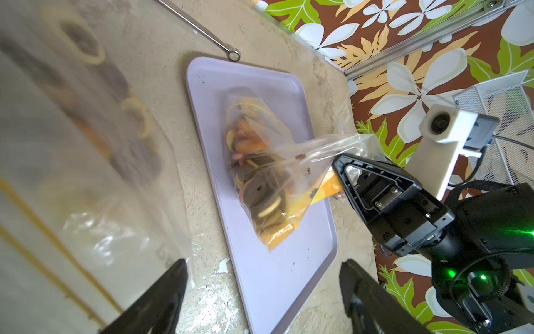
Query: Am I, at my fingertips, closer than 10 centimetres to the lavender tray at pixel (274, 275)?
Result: no
